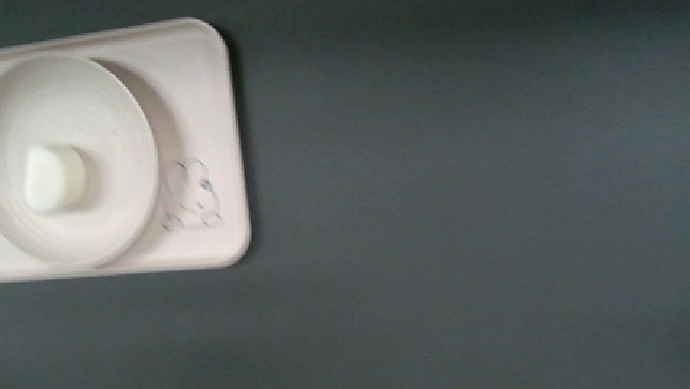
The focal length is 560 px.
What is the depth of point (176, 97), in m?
0.505
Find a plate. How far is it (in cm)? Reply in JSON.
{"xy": [55, 99], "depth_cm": 52.5}
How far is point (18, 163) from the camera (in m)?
0.541
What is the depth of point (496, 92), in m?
0.457
